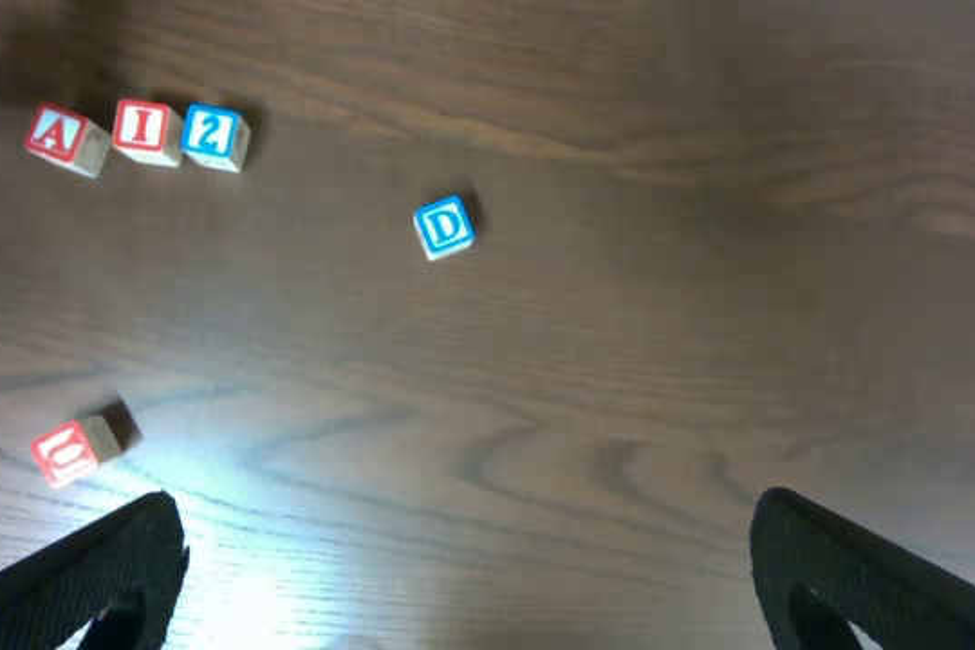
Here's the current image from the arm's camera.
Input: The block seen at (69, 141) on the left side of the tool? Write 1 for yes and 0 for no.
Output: 1
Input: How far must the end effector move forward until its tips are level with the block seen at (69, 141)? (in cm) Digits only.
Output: 28.6
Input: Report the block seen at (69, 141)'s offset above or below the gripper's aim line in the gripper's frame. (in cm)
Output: 2.6 up
